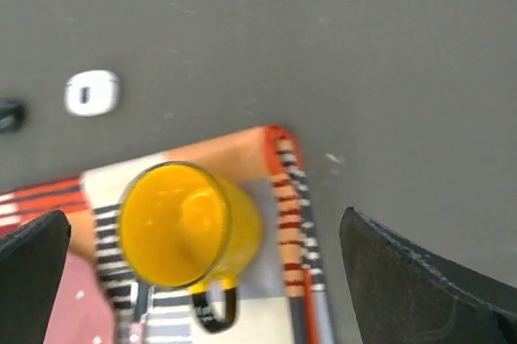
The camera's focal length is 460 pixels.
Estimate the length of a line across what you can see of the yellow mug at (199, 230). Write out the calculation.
Real span ≈ 9.0 cm
Edge pixels: (156, 285), (235, 185)
Span in pixels = √((235 − 156)² + (285 − 185)²) = 127 px
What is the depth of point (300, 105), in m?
0.39
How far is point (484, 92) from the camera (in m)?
0.33
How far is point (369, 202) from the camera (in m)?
0.35
